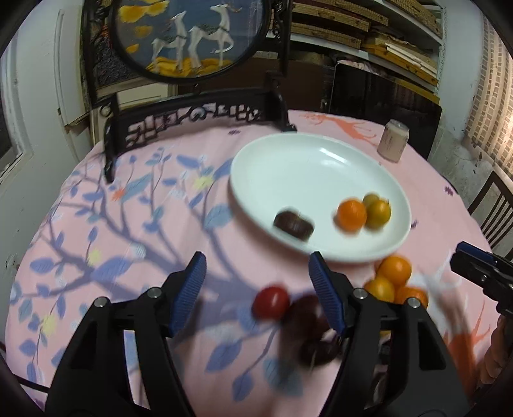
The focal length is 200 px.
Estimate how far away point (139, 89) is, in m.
0.84
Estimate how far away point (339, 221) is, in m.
0.21
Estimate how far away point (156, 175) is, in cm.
27.5
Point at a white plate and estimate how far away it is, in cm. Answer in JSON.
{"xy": [298, 167], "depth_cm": 30.7}
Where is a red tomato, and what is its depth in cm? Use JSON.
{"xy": [271, 302], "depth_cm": 13.7}
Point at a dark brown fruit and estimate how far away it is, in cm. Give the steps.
Pixel: (293, 222)
Opposite edges: (276, 214), (312, 233)
Size in the image = √((312 - 276)² + (233 - 214)²) = 41 px
True size ≈ 4.1 cm
Distance from the camera = focal length × true size / size in the image = 200 × 4.1 / 41 = 20.0 cm
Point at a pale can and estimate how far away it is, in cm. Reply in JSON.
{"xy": [392, 144], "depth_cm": 35.8}
